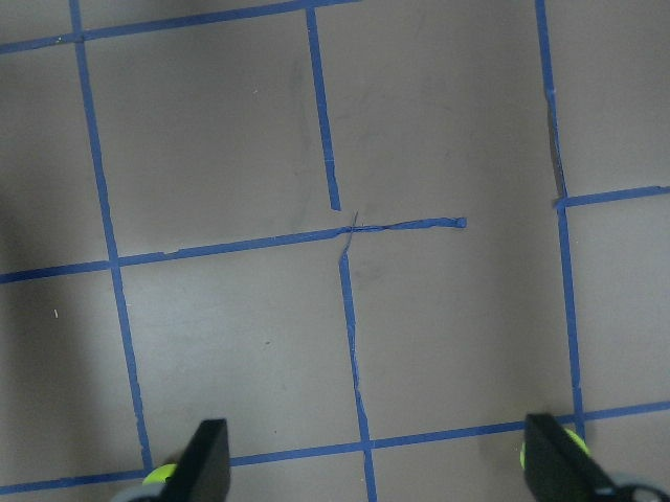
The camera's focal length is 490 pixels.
**Question:** What's the camera depth reading for the spot at pixel (22, 168)? Write numbers in words.
**Answer:** twenty inches

**Question:** The spot at pixel (566, 178) from the spot at pixel (495, 107), distance? Write numbers in words.
**Answer:** four inches

**Question:** The spot at pixel (596, 245) is how far from the camera? Write numbers in words.
**Answer:** twenty-one inches

**Question:** Report the depth value at the spot at pixel (495, 107). Write numbers in words.
**Answer:** twenty inches

**Question:** What's the camera depth reading for the spot at pixel (16, 345)? Write numbers in words.
**Answer:** twenty-one inches

**Question:** camera to the spot at pixel (119, 264) distance pls
Write numbers in words.
**Answer:** twenty-one inches

**Question:** Give the depth of the spot at pixel (566, 178) relative to the camera. Write numbers in words.
**Answer:** twenty inches

